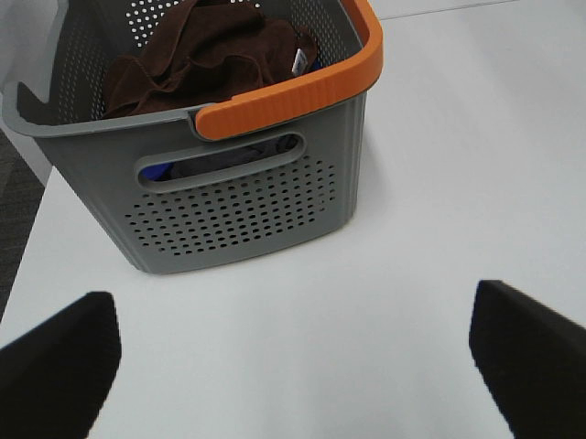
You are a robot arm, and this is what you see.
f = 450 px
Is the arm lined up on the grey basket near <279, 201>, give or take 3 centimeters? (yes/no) no
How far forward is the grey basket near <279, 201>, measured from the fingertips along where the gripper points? The grey basket near <279, 201>: 24.7 centimeters.
